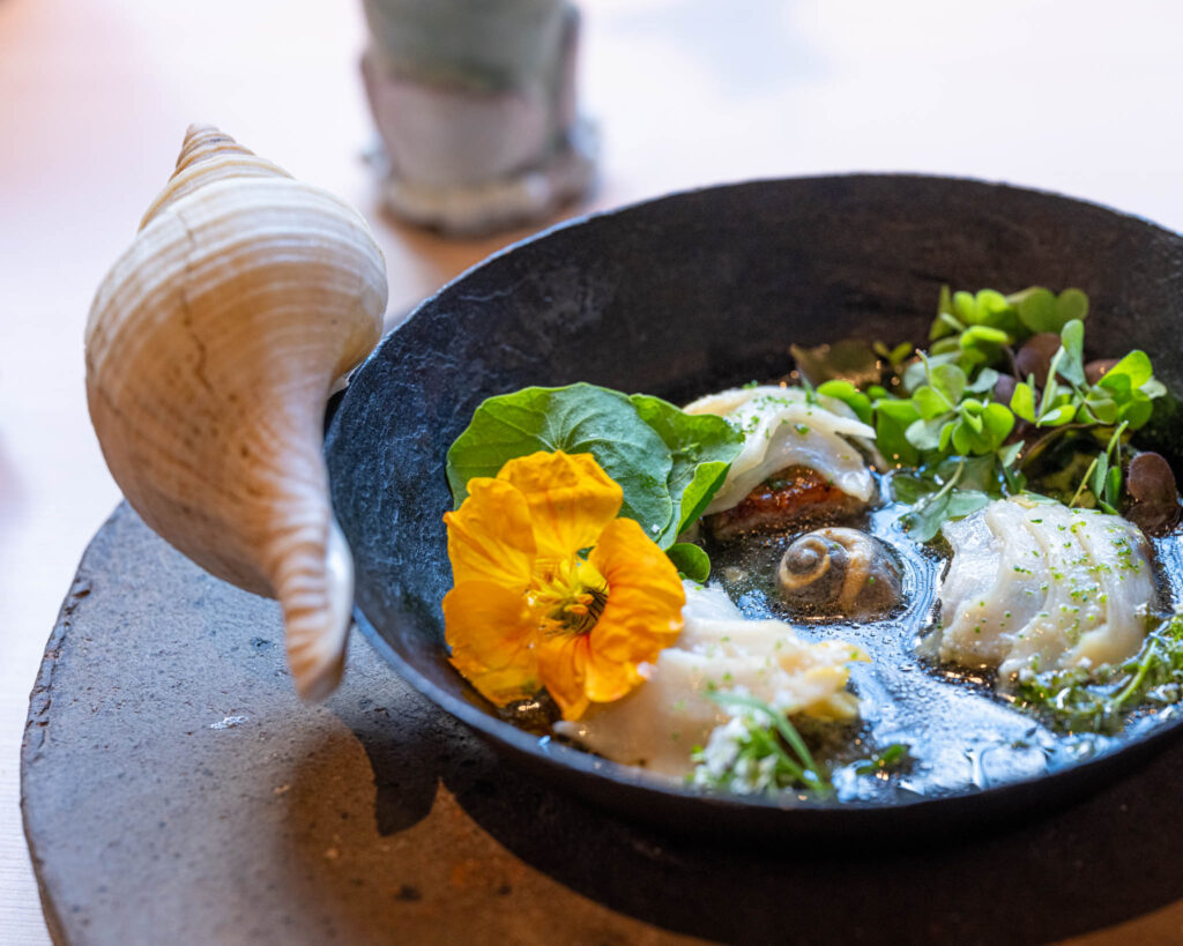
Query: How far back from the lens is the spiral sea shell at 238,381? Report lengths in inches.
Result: 13.3 in.
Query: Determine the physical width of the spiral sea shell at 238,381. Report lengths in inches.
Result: 2.2 in.
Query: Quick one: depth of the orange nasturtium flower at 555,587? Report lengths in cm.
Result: 35.7 cm.
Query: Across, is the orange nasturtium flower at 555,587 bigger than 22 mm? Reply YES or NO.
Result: YES.
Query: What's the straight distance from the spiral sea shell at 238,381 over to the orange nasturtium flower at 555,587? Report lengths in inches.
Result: 2.9 in.
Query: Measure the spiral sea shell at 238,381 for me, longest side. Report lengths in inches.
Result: 4.3 in.
